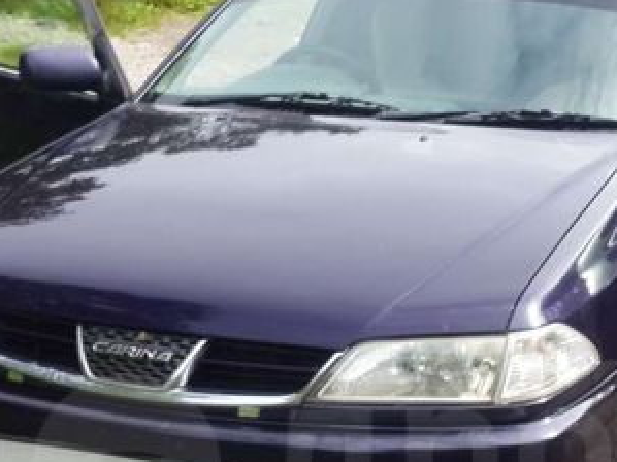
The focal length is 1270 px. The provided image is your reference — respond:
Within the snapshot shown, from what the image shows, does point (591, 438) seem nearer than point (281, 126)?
Yes

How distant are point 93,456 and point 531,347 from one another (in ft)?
2.87

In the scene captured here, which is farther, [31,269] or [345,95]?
[345,95]

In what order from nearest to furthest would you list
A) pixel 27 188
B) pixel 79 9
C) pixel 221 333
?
1. pixel 221 333
2. pixel 27 188
3. pixel 79 9

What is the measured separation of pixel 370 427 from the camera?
2351 mm

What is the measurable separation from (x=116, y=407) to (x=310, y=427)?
390 millimetres

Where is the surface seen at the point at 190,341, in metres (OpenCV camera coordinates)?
(-0.22, 0.21, 2.45)

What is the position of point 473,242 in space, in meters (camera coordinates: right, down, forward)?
(0.34, 0.02, 2.62)

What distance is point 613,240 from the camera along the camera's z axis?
9.01 ft

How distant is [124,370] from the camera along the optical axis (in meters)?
2.50

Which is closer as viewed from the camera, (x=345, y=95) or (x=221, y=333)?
(x=221, y=333)

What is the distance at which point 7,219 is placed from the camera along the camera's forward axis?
2.92m

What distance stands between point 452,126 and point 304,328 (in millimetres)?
1121

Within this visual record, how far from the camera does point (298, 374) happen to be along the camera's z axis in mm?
2402

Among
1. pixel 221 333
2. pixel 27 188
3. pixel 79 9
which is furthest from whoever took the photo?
pixel 79 9

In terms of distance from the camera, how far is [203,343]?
96.1 inches

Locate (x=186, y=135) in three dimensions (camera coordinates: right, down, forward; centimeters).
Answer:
(-32, -25, 341)

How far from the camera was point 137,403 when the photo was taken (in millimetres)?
2459

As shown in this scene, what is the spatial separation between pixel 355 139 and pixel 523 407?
1099 mm

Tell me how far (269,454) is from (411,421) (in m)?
0.27

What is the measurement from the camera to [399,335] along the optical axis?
7.78 feet

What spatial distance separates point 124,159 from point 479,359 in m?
1.24

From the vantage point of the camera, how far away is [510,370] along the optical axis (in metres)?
2.37
